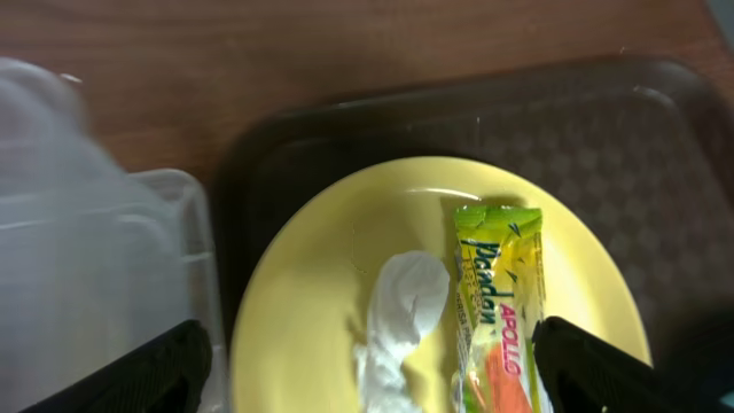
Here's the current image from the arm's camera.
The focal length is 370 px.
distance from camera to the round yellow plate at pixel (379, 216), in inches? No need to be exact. It's 8 inches away.
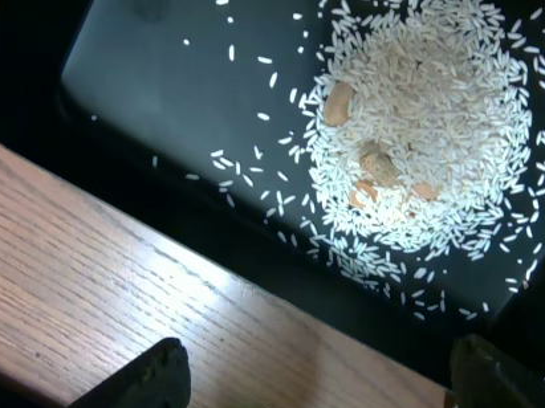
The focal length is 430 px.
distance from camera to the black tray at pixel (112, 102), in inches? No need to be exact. It's 8 inches away.
